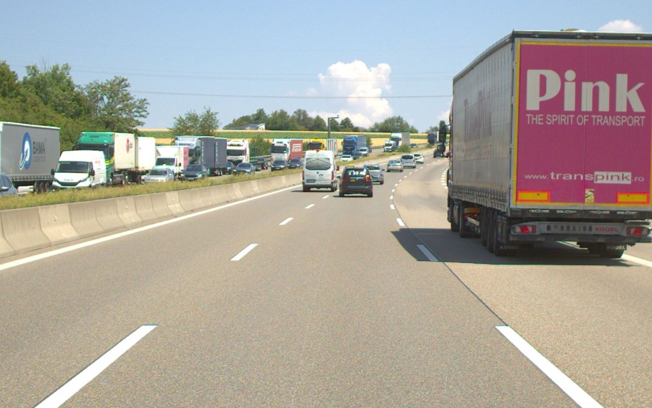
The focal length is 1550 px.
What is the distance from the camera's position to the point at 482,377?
11.9 meters

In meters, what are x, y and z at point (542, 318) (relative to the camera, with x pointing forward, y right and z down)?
(17.00, 2.38, 1.24)

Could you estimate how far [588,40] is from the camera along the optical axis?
25.4 metres

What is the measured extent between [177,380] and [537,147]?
14.8 m

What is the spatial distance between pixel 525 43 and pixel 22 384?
16.9m

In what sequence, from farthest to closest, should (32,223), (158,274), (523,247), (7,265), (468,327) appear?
(32,223), (523,247), (7,265), (158,274), (468,327)

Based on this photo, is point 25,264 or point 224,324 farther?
point 25,264

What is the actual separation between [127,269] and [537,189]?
6.83m

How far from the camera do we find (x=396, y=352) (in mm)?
13459

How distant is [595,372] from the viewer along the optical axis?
12335 mm

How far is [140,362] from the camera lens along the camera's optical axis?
42.1ft

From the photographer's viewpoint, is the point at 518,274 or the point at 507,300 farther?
the point at 518,274

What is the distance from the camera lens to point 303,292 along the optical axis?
20339 mm

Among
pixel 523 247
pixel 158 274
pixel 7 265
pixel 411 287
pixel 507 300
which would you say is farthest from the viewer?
pixel 523 247

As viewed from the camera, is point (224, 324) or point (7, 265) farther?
point (7, 265)

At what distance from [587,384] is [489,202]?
22491mm

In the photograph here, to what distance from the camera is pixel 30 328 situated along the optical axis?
50.8ft

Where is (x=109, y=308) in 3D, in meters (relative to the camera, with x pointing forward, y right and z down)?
(17.71, -2.47, 1.18)

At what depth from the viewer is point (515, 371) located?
12.3 m

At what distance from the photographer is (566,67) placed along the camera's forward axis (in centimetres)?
2528

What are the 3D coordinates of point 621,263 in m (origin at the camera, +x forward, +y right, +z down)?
(27.15, 5.18, 1.04)

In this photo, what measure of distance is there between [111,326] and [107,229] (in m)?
21.9

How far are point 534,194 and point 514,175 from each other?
272 cm
